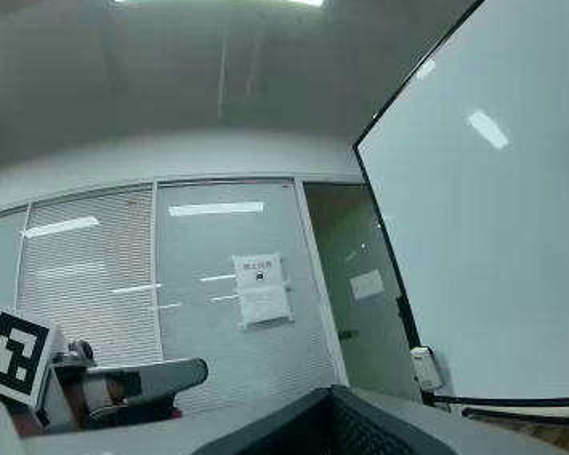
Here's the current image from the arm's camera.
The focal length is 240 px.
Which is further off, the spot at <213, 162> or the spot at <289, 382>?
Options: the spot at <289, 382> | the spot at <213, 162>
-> the spot at <213, 162>
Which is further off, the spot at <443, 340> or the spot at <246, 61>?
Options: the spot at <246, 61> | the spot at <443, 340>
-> the spot at <246, 61>
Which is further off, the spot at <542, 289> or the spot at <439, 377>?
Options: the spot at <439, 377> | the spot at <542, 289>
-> the spot at <439, 377>
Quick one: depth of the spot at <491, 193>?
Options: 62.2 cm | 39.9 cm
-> 39.9 cm
